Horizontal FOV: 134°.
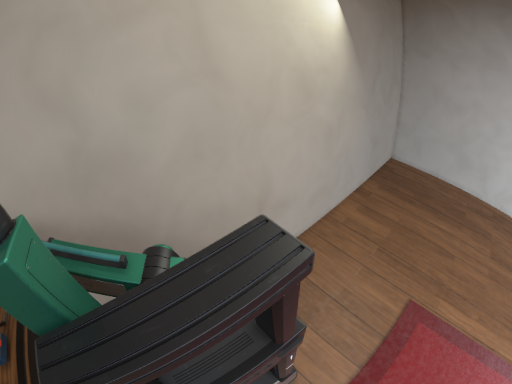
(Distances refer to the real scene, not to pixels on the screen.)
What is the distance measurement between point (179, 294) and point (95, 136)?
781 mm

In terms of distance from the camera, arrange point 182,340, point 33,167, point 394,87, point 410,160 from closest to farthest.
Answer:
point 182,340 → point 33,167 → point 394,87 → point 410,160

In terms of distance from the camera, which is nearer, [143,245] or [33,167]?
[33,167]

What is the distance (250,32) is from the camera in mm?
891

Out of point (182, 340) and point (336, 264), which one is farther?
point (336, 264)

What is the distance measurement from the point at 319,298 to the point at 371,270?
51.1 centimetres

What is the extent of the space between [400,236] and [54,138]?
8.366ft

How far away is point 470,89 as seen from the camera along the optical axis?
1545mm

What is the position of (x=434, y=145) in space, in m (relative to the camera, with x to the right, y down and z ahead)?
(2.498, -0.651, 2.314)

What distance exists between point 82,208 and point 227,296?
887 millimetres

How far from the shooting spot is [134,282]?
0.410m

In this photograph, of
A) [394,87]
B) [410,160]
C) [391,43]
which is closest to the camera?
[391,43]

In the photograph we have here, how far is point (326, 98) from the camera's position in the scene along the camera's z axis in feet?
4.755

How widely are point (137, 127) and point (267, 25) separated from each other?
83.0cm

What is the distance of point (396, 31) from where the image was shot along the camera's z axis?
1787 millimetres

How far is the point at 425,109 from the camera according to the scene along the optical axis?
7.258 ft

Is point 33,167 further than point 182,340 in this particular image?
Yes

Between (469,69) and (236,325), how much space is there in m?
3.292

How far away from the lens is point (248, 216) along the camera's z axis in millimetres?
1435

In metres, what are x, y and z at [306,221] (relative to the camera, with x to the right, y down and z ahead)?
(0.463, 0.271, 1.967)

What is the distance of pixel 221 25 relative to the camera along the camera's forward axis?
0.793 meters

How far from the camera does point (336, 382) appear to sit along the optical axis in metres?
0.910

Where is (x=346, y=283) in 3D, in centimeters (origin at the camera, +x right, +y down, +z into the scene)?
(70.0, 70.8, 150.0)
